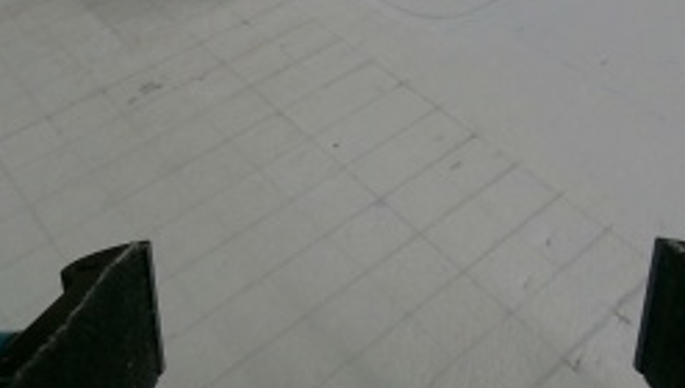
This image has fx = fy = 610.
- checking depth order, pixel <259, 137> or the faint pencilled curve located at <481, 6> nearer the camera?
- Pixel <259, 137>
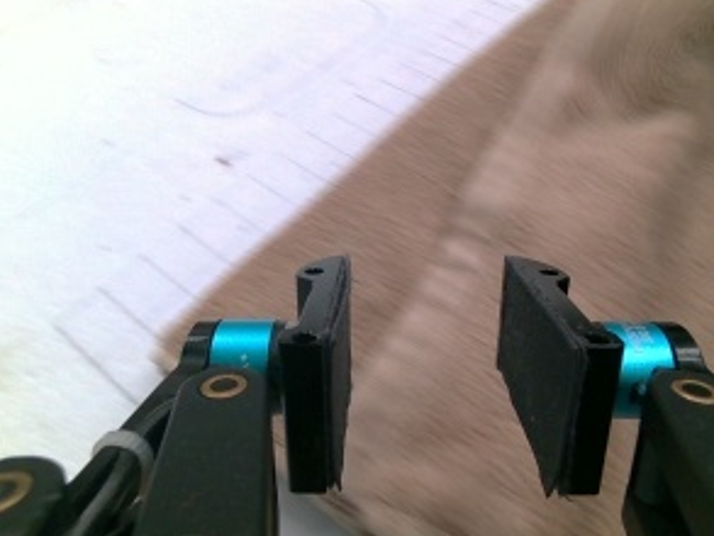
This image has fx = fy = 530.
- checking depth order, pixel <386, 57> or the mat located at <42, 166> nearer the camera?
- The mat located at <42, 166>
